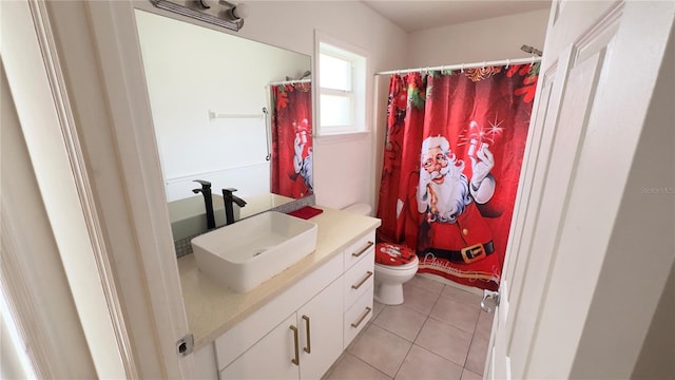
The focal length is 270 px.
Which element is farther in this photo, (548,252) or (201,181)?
(201,181)

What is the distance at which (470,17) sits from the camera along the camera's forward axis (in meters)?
2.30

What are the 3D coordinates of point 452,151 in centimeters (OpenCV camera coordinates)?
(96, -32, 223)

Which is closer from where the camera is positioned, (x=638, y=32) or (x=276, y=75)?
(x=638, y=32)

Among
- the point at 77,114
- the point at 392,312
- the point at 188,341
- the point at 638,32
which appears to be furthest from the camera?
the point at 392,312

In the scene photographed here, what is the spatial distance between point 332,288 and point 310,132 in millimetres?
1004

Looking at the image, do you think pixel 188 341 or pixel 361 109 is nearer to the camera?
pixel 188 341

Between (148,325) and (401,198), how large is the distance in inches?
88.8

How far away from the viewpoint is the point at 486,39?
2.38m

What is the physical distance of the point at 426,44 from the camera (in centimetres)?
267

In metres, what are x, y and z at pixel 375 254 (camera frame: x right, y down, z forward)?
(0.31, 0.52, 2.15)

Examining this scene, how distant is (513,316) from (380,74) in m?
2.15

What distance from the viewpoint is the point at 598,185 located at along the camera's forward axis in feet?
0.91

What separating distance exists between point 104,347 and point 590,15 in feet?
3.32

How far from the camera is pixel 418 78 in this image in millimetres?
2283

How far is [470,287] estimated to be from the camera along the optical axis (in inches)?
93.1

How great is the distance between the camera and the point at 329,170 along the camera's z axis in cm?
207

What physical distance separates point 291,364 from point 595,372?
4.11ft

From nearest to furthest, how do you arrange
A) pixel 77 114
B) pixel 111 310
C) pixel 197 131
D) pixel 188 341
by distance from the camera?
pixel 77 114 < pixel 111 310 < pixel 188 341 < pixel 197 131

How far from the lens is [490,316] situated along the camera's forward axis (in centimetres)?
208

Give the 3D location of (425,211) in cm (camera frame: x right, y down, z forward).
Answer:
(80, 20, 245)

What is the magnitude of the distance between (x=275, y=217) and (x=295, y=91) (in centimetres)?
81

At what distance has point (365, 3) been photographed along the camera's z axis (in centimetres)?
206
